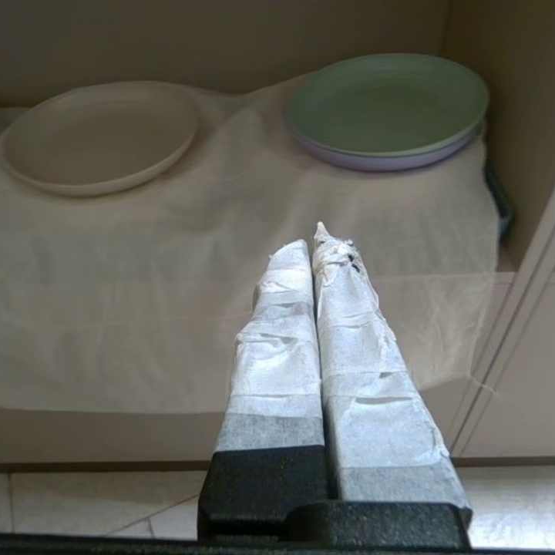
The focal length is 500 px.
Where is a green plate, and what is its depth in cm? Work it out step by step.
Position in the image: (386, 105)
Edges: (288, 105), (487, 105)
Span in pixels = 487 - 288 = 199 px
True span: about 18.9 cm
Depth = focal length * true span / span in pixels = 500 * 18.9 / 199 = 47.5 cm
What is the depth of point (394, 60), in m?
0.54
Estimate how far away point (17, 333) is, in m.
0.49
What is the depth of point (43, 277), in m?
0.45
